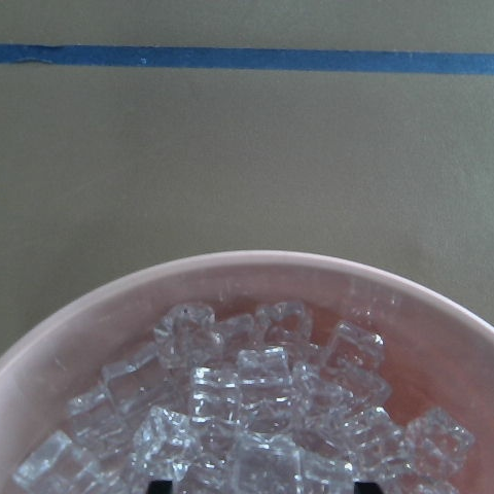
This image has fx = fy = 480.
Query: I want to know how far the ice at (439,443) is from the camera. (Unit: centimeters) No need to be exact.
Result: 18
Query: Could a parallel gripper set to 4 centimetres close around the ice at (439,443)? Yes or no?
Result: yes
